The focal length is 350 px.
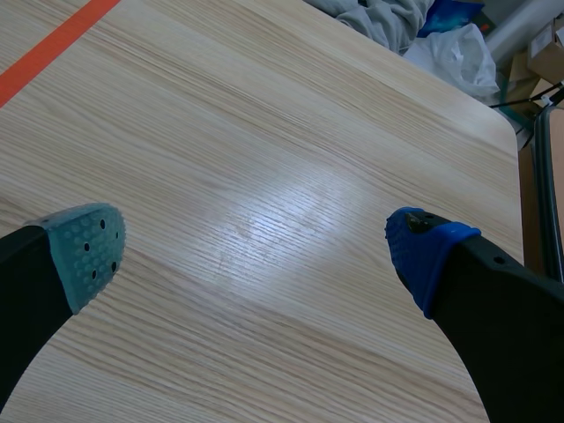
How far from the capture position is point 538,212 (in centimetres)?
44.4

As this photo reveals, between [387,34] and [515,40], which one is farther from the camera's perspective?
[515,40]

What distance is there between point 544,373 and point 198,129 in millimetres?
314

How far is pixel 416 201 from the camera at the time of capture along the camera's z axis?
0.385 metres

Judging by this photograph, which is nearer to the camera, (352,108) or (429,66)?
(352,108)

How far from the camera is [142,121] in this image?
310mm

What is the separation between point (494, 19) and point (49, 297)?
2.485 metres

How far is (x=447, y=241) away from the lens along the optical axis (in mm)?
86

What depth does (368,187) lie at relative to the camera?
1.213ft

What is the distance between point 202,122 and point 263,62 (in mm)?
119

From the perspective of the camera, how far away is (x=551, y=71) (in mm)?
1628

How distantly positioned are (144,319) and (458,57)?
199.4 centimetres

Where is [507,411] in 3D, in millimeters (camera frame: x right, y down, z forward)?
(45, 41, 70)

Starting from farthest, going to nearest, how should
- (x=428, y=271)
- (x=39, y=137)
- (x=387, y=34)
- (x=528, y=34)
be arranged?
(x=528, y=34)
(x=387, y=34)
(x=39, y=137)
(x=428, y=271)

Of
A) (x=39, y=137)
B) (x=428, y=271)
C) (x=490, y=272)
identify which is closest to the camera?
(x=490, y=272)

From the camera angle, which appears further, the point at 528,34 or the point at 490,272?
the point at 528,34

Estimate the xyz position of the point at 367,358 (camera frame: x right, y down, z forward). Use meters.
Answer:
(0.068, 0.126, 0.291)

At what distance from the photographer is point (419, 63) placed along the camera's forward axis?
1774 mm

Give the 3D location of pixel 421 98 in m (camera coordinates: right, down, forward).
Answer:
(0.184, -0.152, 0.466)

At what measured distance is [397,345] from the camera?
1.001ft

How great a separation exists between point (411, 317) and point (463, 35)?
195.4cm

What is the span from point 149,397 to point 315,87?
346 mm

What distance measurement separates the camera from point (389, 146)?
1.333ft
